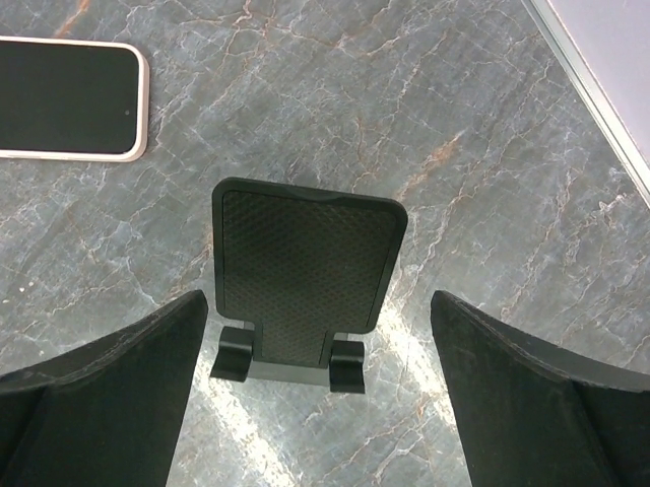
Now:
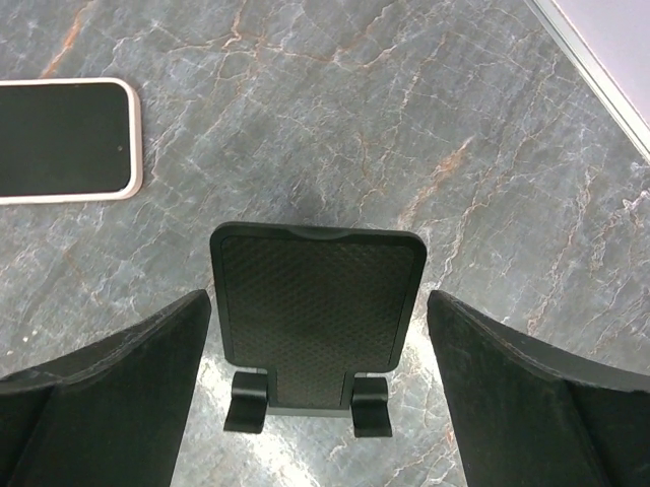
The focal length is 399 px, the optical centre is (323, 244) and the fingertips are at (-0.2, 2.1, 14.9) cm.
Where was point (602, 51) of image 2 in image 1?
[595, 62]
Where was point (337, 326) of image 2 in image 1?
[322, 284]
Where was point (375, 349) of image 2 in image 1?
[355, 310]
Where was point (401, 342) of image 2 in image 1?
[379, 304]
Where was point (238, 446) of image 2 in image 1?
[219, 406]
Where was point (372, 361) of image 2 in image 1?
[351, 322]
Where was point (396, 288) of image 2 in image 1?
[378, 251]
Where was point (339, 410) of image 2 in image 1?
[318, 368]
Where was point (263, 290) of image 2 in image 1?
[257, 244]
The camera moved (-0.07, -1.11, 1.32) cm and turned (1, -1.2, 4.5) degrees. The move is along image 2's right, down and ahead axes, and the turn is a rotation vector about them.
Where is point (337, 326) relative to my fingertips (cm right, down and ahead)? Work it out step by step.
Same point in image 1: (322, 284)
Lens distortion: small
Without the rotation = (322, 284) rotated by (-1, 1.2, -4.5) degrees = (334, 291)
Disparity in y = 291 - 326 = -35 px
Pixels from centre = 291 - 244 = 47 px
Depth = (focal length × move down - pixels from centre × move ahead) / disparity = (399 × (-1.11) - 47 × 1.32) / (-35) = (-442.89 - 62.04) / (-35) = -504.93 / (-35) = 14.4 cm
Right of the camera = (x - centre x) × depth / focal length = (337 - 323) × 14.4 / 399 = 0.5 cm
Down from the camera = (y - centre y) × depth / focal length = (326 - 244) × 14.4 / 399 = 3.0 cm
Offset = (right, down, depth) - fingertips = (0.5, 3.0, 14.4) - (-0.2, 2.1, 14.9) = (0.7, 0.9, -0.5) cm
Would the fingertips close on that exact spot? yes
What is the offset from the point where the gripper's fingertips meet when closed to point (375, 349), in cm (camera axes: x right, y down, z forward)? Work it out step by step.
Same point in image 1: (355, 310)
Lens distortion: small
Without the rotation = (355, 310) rotated by (-1, 1.2, -4.5) degrees = (369, 314)
Disparity in y = 314 - 349 = -35 px
Pixels from centre = 314 - 244 = 70 px
Depth = (focal length × move down - pixels from centre × move ahead) / disparity = (399 × (-1.11) - 70 × 1.32) / (-35) = (-442.89 - 92.4) / (-35) = -535.29 / (-35) = 15.3 cm
Right of the camera = (x - centre x) × depth / focal length = (375 - 323) × 15.3 / 399 = 2.0 cm
Down from the camera = (y - centre y) × depth / focal length = (349 - 244) × 15.3 / 399 = 4.0 cm
Offset = (right, down, depth) - fingertips = (2.0, 4.0, 15.3) - (-0.2, 2.1, 14.9) = (2.2, 1.9, 0.4) cm
Would the fingertips close on that exact spot? maybe
